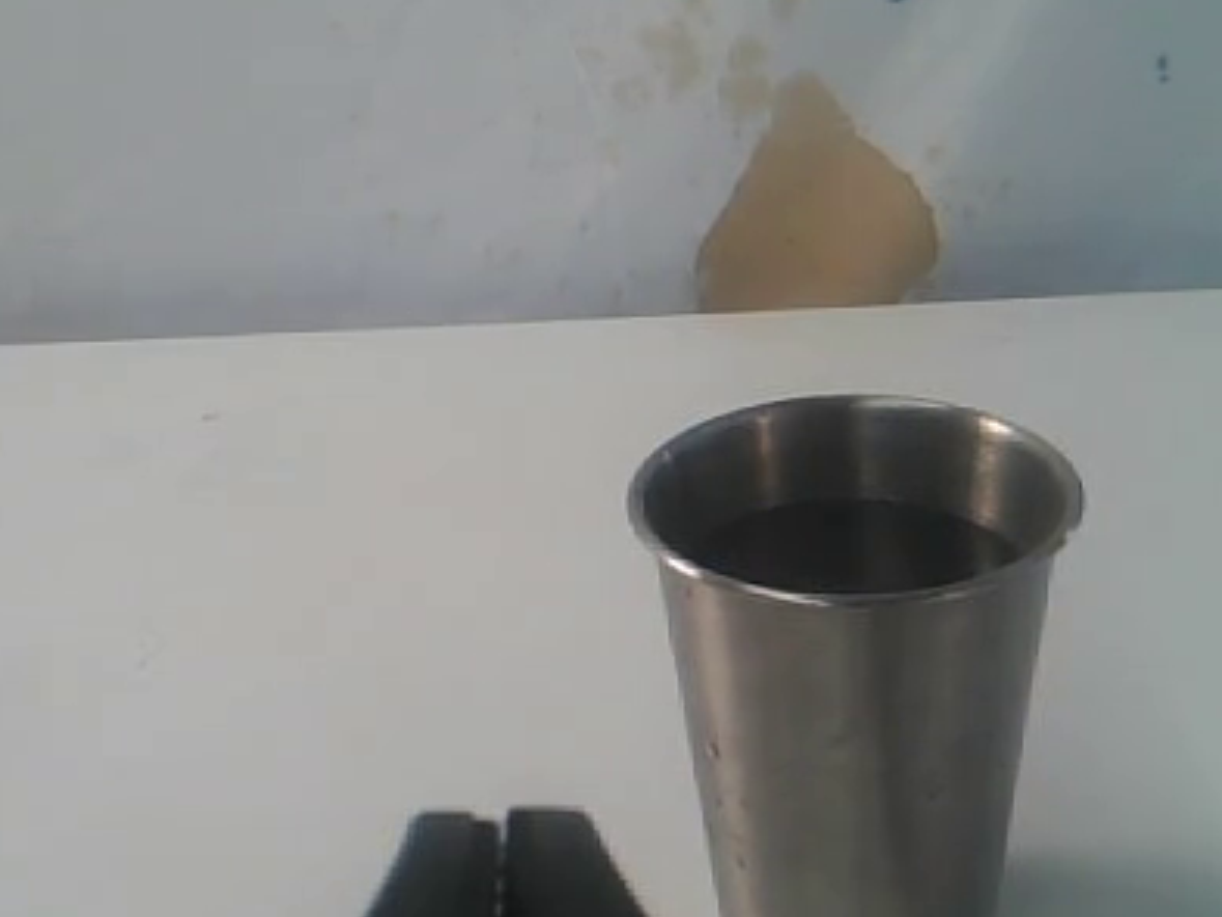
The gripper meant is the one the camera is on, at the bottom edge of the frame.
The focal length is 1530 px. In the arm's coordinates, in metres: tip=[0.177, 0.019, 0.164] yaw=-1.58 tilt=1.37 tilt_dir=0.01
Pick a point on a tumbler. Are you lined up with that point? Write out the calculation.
Tumbler: pixel (856, 713)
Spot straight below the gripper: below the picture
Offset right in the picture ≈ 0.062 m
Offset up in the picture ≈ 0.141 m
Picture right, in the arm's axes = (cos(yaw), sin(yaw)) = (cos(-1.58), sin(-1.58)) = (-0.009, -1.000)
Picture up, in the arm's axes = (-sin(yaw), cos(yaw)) = (1.000, -0.009)
Move = offset right × picture right + offset up × picture up = 0.062 × (-0.009, -1.000) + 0.141 × (1.000, -0.009) = (0.140, -0.063) m
Goal = tip + move = (0.177, 0.019) + (0.140, -0.063) = (0.317, -0.044) m
Distance to move = √(0.140² + (-0.063)²) = 0.154 m
Lined up (within 0.02 m)? 0.154 ≥ 0.02, so no
